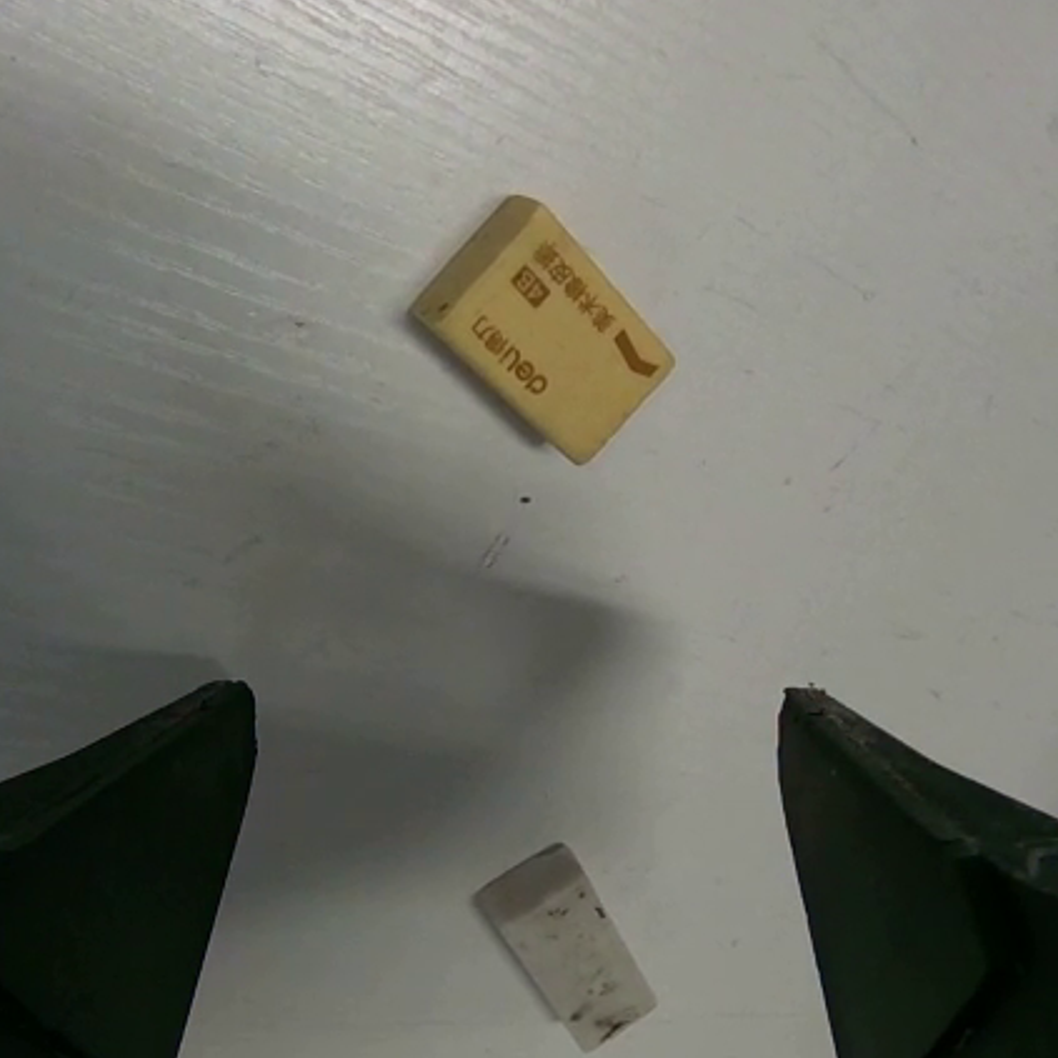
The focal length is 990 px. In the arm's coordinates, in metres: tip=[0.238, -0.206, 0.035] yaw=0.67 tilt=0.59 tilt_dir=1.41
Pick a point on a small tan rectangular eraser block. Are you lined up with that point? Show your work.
Small tan rectangular eraser block: at (523, 306)
Going straight down, the gripper lands at: (454, 634)
Offset right in the image ~ 0.008 m
Offset up in the image ~ 0.057 m
Image right, in the arm's axes = (cos(yaw), sin(yaw)) = (cos(0.67), sin(0.67)) = (0.784, 0.621)
Image up, in the arm's axes = (-sin(yaw), cos(yaw)) = (-0.621, 0.784)
Move = offset right * image right + offset up * image up = 0.008 * (0.784, 0.621) + 0.057 * (-0.621, 0.784) = (-0.029, 0.050) m
Target = tip + move = (0.238, -0.206) + (-0.029, 0.050) = (0.209, -0.156) m
Length of the move = sqrt((-0.029)**2 + 0.050**2) = 0.058 m
Lined up (within 0.02 m)? 0.058 >= 0.02, so no
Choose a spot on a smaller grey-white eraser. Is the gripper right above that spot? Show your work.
Smaller grey-white eraser: at (546, 911)
Going straight down, the gripper lands at: (454, 634)
Offset right in the image ~ 0.013 m
Offset up in the image ~ -0.063 m
Image right, in the arm's axes = (cos(yaw), sin(yaw)) = (cos(0.67), sin(0.67)) = (0.784, 0.621)
Image up, in the arm's axes = (-sin(yaw), cos(yaw)) = (-0.621, 0.784)
Move = offset right * image right + offset up * image up = 0.013 * (0.784, 0.621) + (-0.063) * (-0.621, 0.784) = (0.049, -0.041) m
Target = tip + move = (0.238, -0.206) + (0.049, -0.041) = (0.287, -0.247) m
Length of the move = sqrt(0.049**2 + (-0.041)**2) = 0.064 m
Lined up (within 0.02 m)? 0.064 >= 0.02, so no
